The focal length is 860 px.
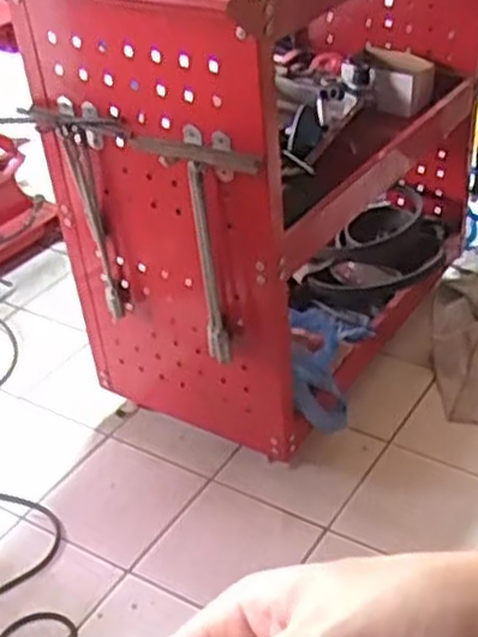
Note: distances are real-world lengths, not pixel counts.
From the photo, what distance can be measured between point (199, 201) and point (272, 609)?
79.6 cm

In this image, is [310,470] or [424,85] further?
[424,85]

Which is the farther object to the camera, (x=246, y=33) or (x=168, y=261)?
(x=168, y=261)

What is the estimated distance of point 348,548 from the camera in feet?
3.927

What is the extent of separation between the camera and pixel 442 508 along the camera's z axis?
1256 millimetres

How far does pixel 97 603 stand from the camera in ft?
3.787

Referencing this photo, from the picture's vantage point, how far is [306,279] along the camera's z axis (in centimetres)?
156.6

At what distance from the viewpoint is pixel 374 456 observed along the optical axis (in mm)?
1323

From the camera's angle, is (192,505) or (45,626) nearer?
(45,626)

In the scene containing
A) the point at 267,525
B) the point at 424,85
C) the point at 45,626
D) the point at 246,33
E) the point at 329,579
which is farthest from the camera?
the point at 424,85

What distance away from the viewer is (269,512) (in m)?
1.271

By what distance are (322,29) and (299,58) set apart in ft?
0.268

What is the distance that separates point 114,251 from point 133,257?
33mm

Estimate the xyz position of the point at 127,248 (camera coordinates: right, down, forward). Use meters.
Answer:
(-0.154, -0.097, 1.202)

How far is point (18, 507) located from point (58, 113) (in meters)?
0.599

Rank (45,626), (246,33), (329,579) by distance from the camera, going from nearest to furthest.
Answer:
(329,579)
(246,33)
(45,626)

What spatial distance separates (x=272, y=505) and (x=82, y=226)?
1.625ft

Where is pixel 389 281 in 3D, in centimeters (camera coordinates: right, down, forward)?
(27.5, -6.6, 155.2)

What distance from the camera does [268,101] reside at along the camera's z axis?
0.949 meters

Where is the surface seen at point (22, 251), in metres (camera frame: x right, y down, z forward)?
(-0.480, -0.146, 1.930)

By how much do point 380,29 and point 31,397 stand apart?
93.1cm

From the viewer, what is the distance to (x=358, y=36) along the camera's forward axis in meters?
1.645

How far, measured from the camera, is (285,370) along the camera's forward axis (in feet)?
3.911
